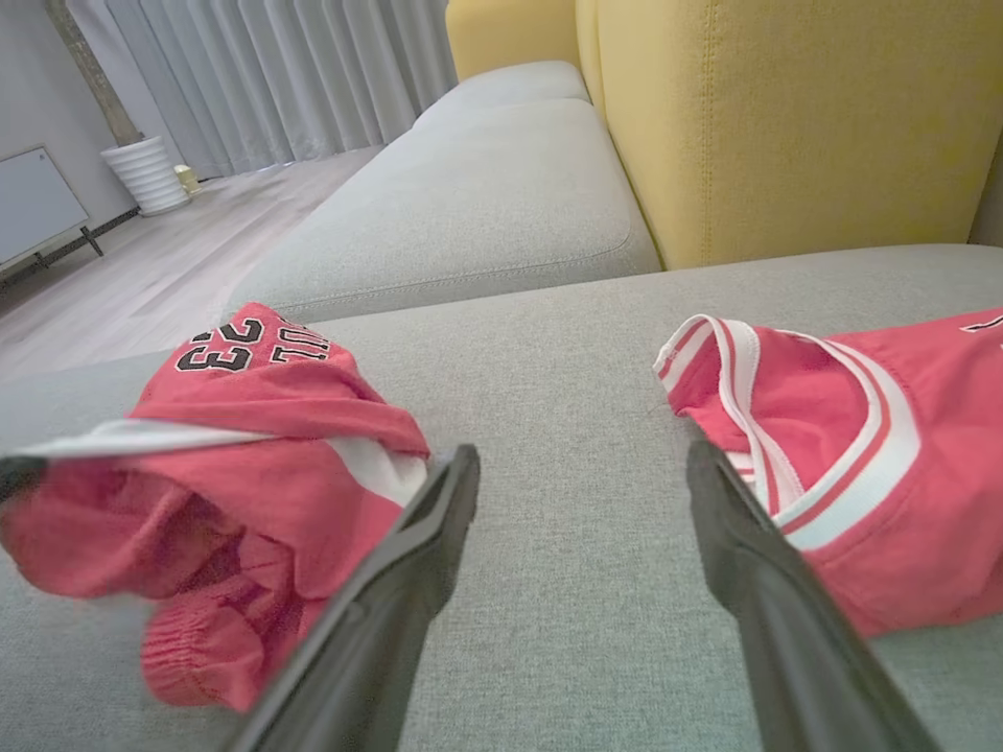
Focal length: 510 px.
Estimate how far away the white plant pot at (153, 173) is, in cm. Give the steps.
Actual span ≈ 27.0 cm
Edges: (125, 186), (171, 165)
Span in the image = √((171 - 125)² + (186 - 165)²) = 51 px
Depth = focal length · actual span / span in the image = 510 · 27.0 / 51 = 270.0 cm
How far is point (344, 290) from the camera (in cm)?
60.5
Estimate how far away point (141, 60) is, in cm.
304.3
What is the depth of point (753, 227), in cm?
51.4
